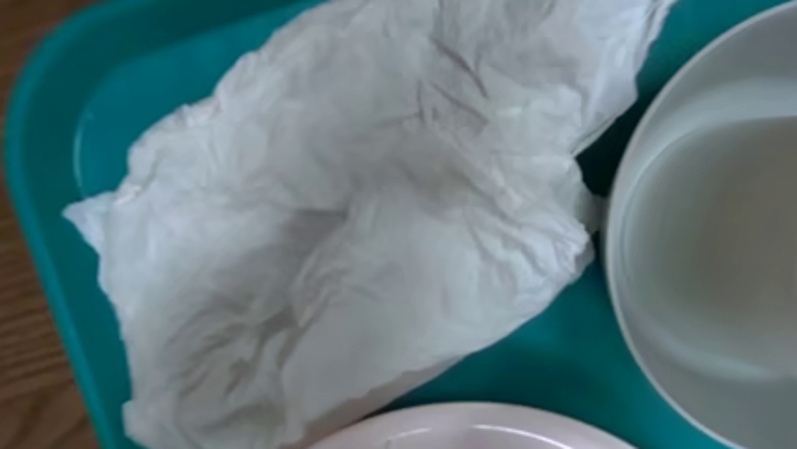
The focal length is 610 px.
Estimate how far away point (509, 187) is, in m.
0.161
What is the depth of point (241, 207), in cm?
16.3
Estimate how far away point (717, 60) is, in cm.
15.2
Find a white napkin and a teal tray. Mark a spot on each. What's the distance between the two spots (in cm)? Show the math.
White napkin: pixel (337, 230), depth: about 16.5 cm
Teal tray: pixel (135, 58), depth: about 20.0 cm
Gap across the image: about 9.3 cm
Depth gap = 20.0 - 16.5 = 3.5 cm
Straight-line distance = sqrt(gap across the image^2 + depth gap^2) = sqrt(9.3^2 + 3.5^2) = 9.9 cm
